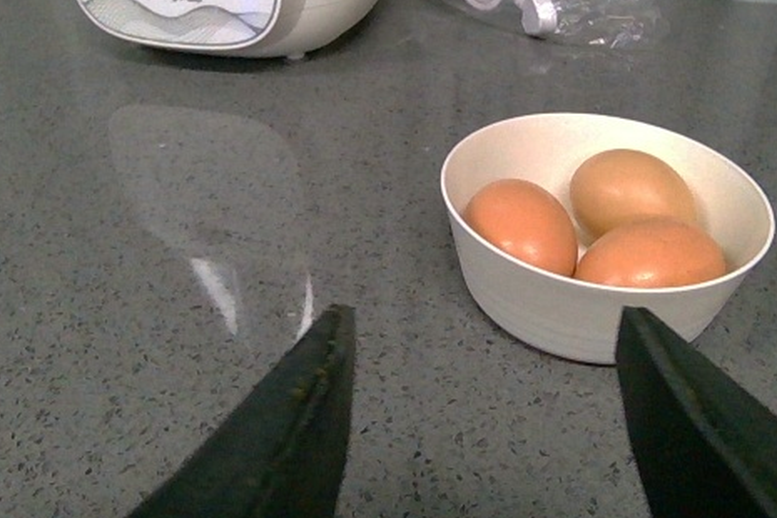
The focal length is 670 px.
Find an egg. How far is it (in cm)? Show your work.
Pixel: (510, 213)
Opposite edges: (475, 195), (577, 246)
Apparent span = sqrt((577 - 475)^2 + (246 - 195)^2) = 114 px
Actual span ≈ 4.2 cm
Depth = focal length * actual span / apparent span = 670 * 4.2 / 114 = 24.7 cm
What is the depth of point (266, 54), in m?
0.442
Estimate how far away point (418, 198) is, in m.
0.321
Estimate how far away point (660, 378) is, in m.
0.082
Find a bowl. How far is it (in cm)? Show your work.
Pixel: (562, 316)
Opposite edges: (453, 238), (772, 238)
Apparent span = 772 - 453 = 319 px
Actual span ≈ 10.5 cm
Depth = focal length * actual span / apparent span = 670 * 10.5 / 319 = 22.1 cm
